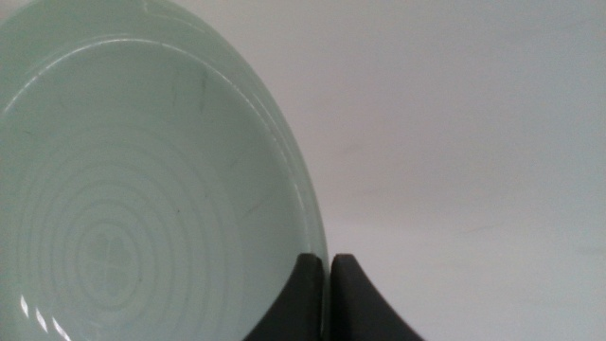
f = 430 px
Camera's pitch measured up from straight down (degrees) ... 22°
